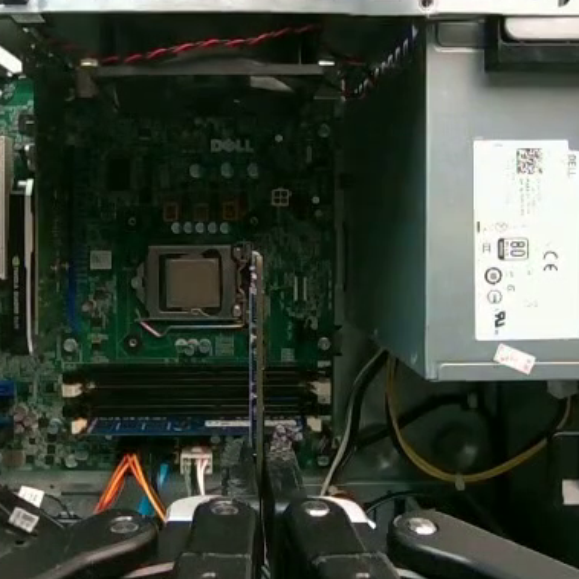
Width of the CPU socket please. Report lengths in cm. Answer: 6.1 centimeters
